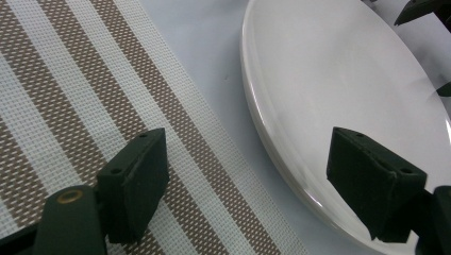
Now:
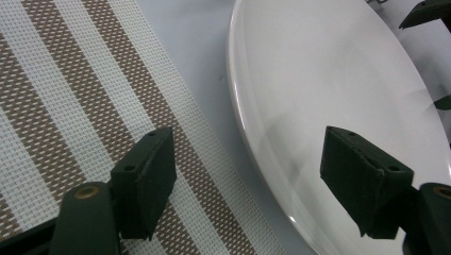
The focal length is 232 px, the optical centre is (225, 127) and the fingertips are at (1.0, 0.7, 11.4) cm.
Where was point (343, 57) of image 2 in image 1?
[344, 53]
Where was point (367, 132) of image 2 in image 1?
[373, 124]
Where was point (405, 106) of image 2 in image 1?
[405, 96]
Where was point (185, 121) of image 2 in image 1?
[196, 117]
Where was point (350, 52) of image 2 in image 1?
[351, 48]
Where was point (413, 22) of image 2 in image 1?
[406, 18]
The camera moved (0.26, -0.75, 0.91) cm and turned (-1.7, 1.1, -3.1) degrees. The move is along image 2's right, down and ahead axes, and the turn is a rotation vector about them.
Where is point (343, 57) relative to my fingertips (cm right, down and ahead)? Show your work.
Same point in image 1: (344, 53)
Lens distortion: small
With the camera's turn undone = (344, 53) rotated by (1.7, -1.1, 3.1) degrees = (344, 53)
Parallax in y = 53 − 57 = -4 px, too small to triangulate
Estimated depth ≈ 18.8 cm
Right of the camera = (x − centre x) × depth ÷ focal length = (343 − 225) × 18.8 ÷ 232 = 9.6 cm
Down from the camera = (y − centre y) × depth ÷ focal length = (57 − 127) × 18.8 ÷ 232 = -5.7 cm
Offset = (right, down, depth) − fingertips = (9.6, -5.7, 18.8) − (1.0, 0.7, 11.4) = (8.6, -6.4, 7.4) cm
Between the fingers? no
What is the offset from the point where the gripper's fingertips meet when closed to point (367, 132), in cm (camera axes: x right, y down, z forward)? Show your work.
Same point in image 1: (373, 124)
Lens distortion: small
With the camera's turn undone = (373, 124) rotated by (1.7, -1.1, 3.1) degrees = (367, 125)
Parallax in y = 125 − 132 = -7 px, too small to triangulate
Estimated depth ≈ 17.6 cm
Right of the camera = (x − centre x) × depth ÷ focal length = (367 − 225) × 17.6 ÷ 232 = 10.8 cm
Down from the camera = (y − centre y) × depth ÷ focal length = (132 − 127) × 17.6 ÷ 232 = 0.4 cm
Offset = (right, down, depth) − fingertips = (10.8, 0.4, 17.6) − (1.0, 0.7, 11.4) = (9.8, -0.3, 6.2) cm
Between the fingers? no
